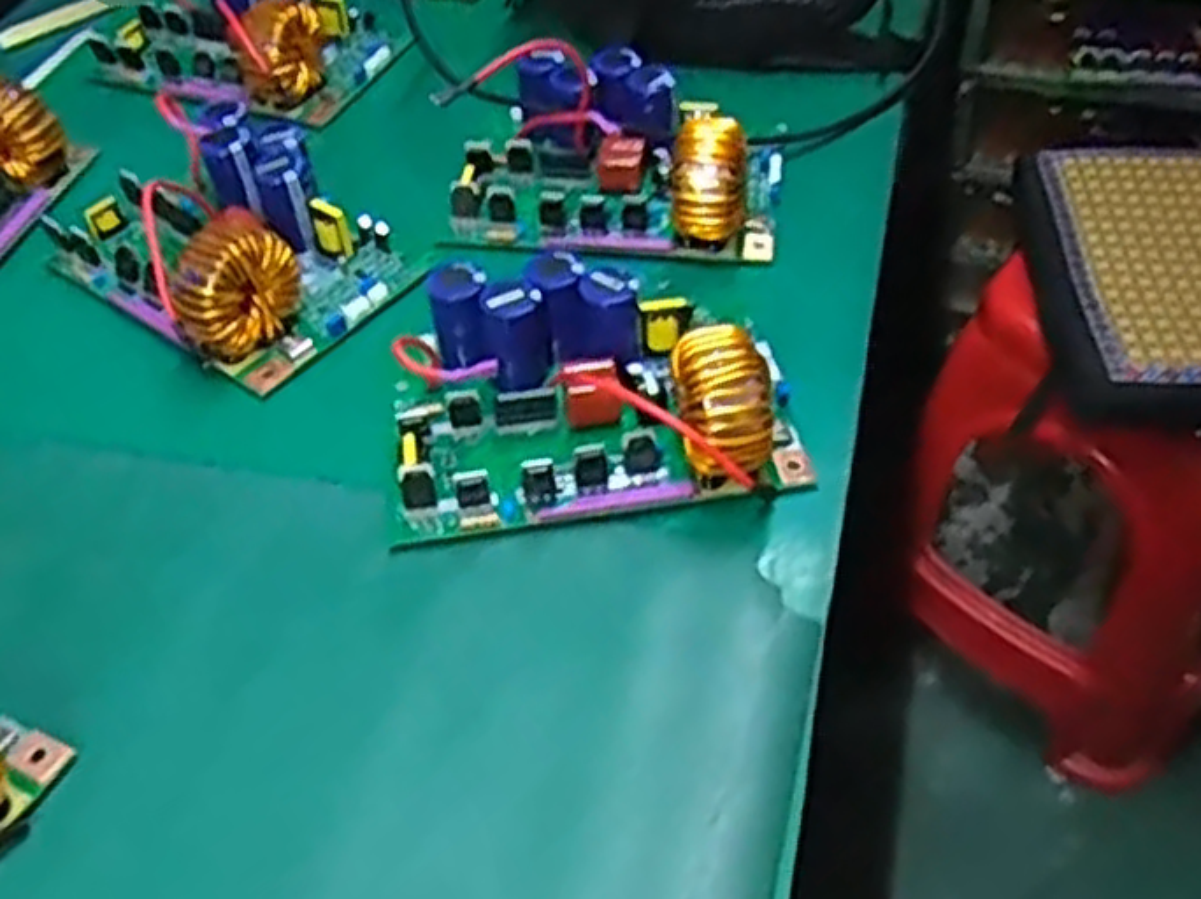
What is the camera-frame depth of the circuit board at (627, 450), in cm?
54.8
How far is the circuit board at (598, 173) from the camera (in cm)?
68.3
